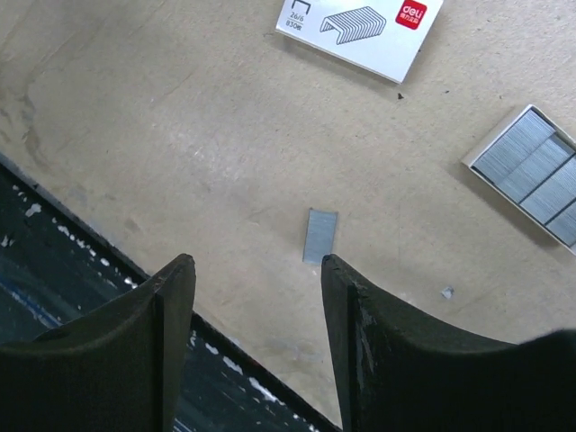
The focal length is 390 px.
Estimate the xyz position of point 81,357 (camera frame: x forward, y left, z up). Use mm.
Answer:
(54, 30, -20)

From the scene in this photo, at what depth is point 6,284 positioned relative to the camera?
232mm

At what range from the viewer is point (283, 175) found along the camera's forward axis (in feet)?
0.606

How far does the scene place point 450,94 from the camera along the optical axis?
0.162 meters

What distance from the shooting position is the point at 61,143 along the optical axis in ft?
0.672

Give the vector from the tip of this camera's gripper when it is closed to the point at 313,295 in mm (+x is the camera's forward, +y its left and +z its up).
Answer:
(48, -24, -22)

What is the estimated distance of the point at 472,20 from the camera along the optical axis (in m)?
0.154

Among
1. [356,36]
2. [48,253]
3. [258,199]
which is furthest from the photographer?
[48,253]

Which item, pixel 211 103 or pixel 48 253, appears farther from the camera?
pixel 48 253

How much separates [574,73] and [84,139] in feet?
0.725

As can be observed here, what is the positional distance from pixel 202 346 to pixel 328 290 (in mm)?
111

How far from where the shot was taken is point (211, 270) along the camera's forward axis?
20.5 centimetres

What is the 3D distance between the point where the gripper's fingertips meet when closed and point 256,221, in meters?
0.047

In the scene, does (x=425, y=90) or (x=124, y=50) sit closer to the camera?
(x=425, y=90)

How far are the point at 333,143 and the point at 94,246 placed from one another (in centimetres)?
14.6

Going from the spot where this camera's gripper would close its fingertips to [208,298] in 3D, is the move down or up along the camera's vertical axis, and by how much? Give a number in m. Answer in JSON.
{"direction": "down", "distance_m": 0.027}

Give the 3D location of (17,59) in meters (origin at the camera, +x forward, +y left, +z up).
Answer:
(0.198, 0.144, 0.083)

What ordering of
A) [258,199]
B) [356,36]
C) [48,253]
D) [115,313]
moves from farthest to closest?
[48,253] → [258,199] → [356,36] → [115,313]

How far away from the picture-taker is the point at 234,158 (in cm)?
18.7

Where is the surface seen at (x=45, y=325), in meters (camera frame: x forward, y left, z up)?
(0.232, 0.152, -0.068)

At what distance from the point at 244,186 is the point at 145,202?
57mm

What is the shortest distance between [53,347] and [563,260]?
188 mm

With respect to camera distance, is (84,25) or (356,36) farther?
(84,25)

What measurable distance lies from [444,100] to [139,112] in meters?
0.140

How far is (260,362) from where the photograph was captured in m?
0.214

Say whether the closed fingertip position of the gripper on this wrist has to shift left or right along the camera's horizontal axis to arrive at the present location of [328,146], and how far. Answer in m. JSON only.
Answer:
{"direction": "right", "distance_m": 0.030}

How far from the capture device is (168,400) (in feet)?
0.341
